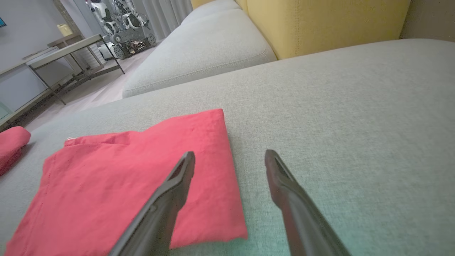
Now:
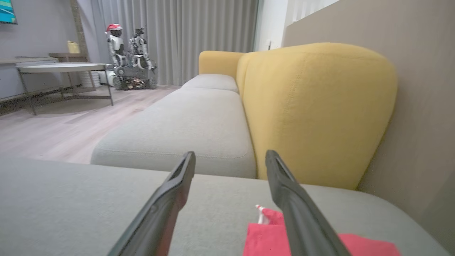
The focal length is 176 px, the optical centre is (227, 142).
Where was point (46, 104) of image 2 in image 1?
[69, 93]
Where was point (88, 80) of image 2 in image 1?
[93, 59]
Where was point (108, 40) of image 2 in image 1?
[92, 9]
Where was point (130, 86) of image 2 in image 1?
[132, 52]
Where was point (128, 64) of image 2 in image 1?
[121, 29]
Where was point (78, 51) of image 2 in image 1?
[70, 31]
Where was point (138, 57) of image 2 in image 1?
[127, 16]
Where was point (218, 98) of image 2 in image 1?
[221, 17]
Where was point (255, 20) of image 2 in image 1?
out of view
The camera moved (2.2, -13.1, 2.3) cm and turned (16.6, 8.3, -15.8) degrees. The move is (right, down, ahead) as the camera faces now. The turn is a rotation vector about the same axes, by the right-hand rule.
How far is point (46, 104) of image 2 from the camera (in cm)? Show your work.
Same point in image 1: (69, 93)
Lens distortion: too large to triangulate
Depth ~ 197.0 cm
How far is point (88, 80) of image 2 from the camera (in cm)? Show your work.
Same point in image 1: (93, 59)
Lens distortion: too large to triangulate
Depth ~ 266.5 cm
